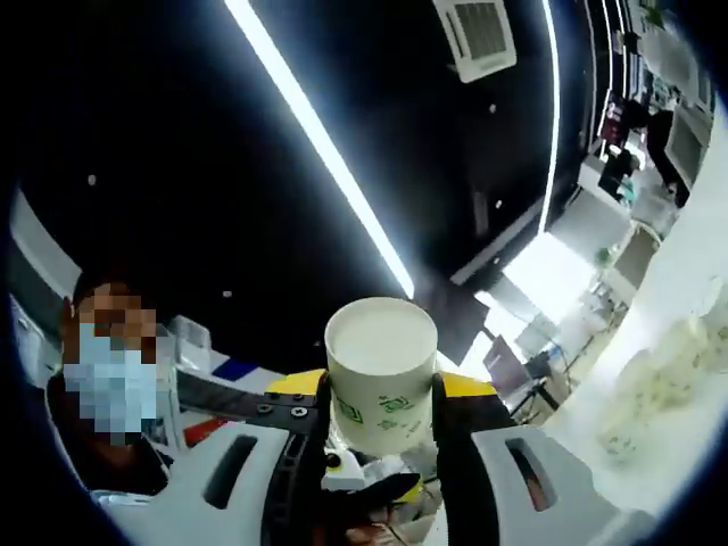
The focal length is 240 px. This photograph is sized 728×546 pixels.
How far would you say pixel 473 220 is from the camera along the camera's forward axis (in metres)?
3.510

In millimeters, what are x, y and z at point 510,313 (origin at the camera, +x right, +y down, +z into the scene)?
(2674, 988, 4350)

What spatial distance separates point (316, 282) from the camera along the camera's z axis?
8.771 ft

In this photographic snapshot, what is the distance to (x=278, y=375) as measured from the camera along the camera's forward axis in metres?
2.936

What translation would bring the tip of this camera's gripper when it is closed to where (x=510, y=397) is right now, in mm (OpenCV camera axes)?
(548, 512, 678)

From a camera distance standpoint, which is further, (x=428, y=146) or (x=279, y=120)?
(x=428, y=146)

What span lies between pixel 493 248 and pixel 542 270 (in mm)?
1421

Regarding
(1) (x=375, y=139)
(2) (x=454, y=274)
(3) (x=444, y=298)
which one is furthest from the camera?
(2) (x=454, y=274)

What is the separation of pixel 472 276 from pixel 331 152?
12.466ft

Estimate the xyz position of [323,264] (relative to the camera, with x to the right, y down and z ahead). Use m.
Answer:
(-0.604, -0.007, 2.567)

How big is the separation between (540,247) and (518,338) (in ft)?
7.335

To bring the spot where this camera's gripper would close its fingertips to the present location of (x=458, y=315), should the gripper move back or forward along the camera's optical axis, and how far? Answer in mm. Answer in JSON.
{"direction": "forward", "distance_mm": 765}

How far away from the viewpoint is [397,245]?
3.015 m

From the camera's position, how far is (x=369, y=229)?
89.59 inches

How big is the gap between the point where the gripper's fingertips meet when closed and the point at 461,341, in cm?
96.8

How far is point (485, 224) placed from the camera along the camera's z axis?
3.759 metres

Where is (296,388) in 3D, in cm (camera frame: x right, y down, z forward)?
(-3.5, 5.2, 8.8)

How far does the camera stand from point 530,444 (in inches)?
1.74

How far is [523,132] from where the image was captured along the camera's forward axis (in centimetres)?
269.5

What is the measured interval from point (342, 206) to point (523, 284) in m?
4.219

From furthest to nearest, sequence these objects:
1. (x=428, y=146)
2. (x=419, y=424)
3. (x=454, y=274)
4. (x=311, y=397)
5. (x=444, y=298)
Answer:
(x=454, y=274)
(x=428, y=146)
(x=444, y=298)
(x=419, y=424)
(x=311, y=397)

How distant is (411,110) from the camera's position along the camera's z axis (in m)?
1.864

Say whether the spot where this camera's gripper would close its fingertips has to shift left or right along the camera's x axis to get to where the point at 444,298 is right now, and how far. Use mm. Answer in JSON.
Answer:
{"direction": "right", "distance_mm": 241}

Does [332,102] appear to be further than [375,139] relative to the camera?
No

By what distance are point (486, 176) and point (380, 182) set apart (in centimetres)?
168.6
